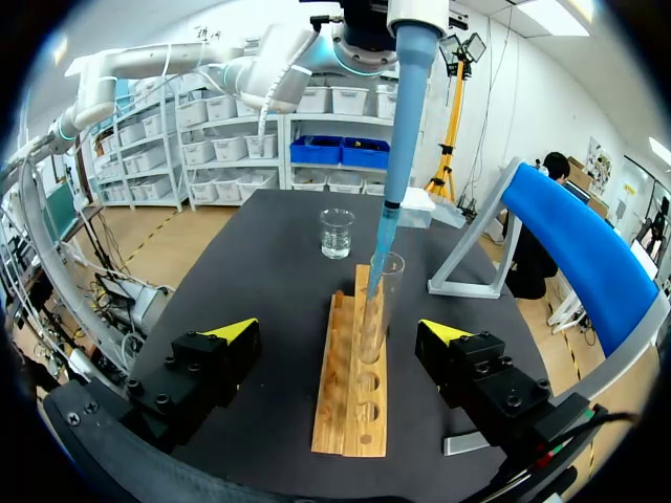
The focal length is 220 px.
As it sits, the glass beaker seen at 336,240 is 7.9cm tall.
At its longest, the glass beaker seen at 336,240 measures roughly 9.8cm.
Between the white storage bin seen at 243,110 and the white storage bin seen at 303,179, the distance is 90.3cm.
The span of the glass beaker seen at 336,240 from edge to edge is 5.1cm.
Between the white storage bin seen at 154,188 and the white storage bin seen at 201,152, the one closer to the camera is the white storage bin seen at 201,152.
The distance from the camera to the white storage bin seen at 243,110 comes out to 155.3cm.
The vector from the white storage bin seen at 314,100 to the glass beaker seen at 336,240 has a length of 160.0cm.
